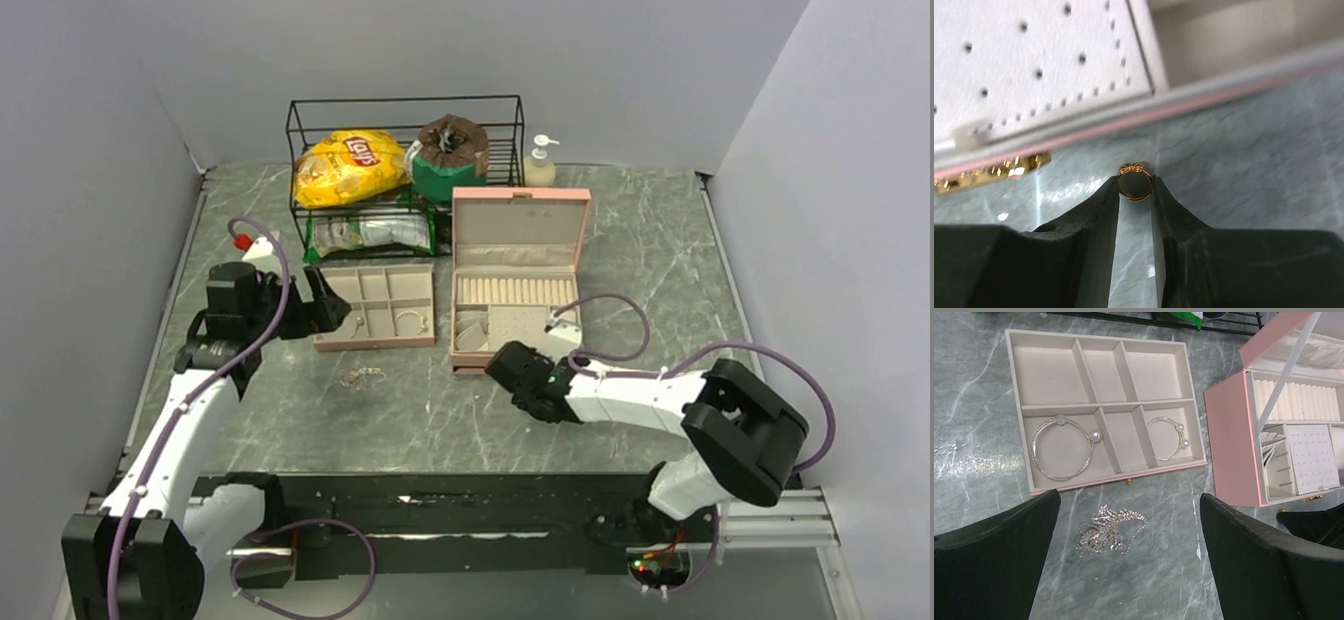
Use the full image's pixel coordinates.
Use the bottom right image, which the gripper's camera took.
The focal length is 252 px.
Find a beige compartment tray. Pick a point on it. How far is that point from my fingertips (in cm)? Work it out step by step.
Where the fingertips would meet: pixel (1128, 497), depth ≈ 14.9 cm
Beige compartment tray: pixel (1102, 402), depth ≈ 30.7 cm
Forward = object depth - fingertip depth = 30.7 - 14.9 = 15.8 cm
Right of the fingertips ≈ -3.8 cm
Down from the fingertips ≈ -9.8 cm
Straight-line distance = √(forward² + right² + down²) = √(15.8² + (-3.8)² + (-9.8)²) = 19.0 cm
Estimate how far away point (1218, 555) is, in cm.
11.4
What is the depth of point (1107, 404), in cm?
28.4
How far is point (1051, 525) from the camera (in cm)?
13.9
